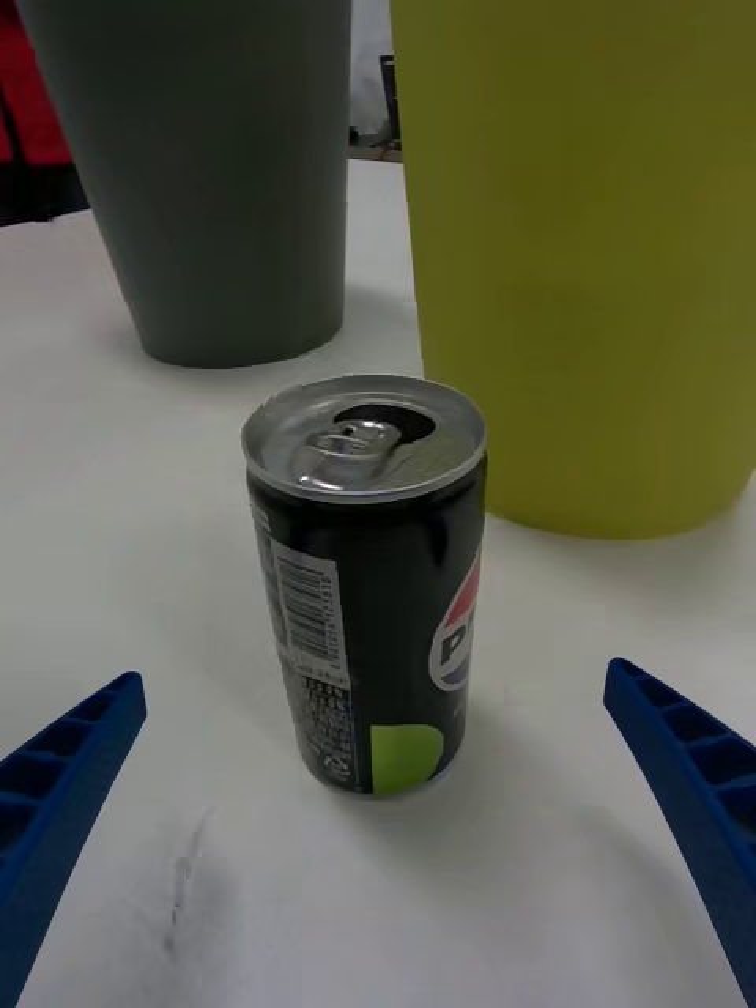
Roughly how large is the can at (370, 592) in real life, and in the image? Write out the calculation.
True span ~ 11.0 cm
Edges: (361, 377), (380, 794)
Apparent span = sqrt((380 - 361)**2 + (794 - 377)**2) = 417 px
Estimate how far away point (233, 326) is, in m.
0.41
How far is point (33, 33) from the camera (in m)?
0.33
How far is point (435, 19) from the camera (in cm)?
18.3
